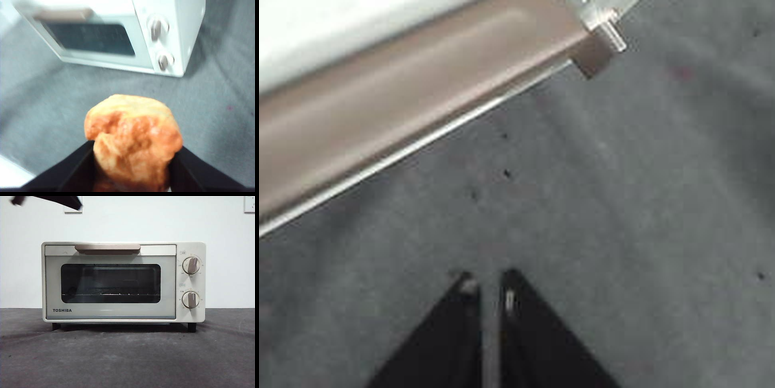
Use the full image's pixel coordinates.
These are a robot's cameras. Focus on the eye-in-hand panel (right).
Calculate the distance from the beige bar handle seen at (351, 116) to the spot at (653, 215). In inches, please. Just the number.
12.1
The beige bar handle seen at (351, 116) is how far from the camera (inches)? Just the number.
7.6
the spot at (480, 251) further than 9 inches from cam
Yes.
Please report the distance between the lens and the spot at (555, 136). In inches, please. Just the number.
18.4
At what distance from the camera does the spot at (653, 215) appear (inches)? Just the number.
18.7
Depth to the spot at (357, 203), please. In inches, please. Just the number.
15.6
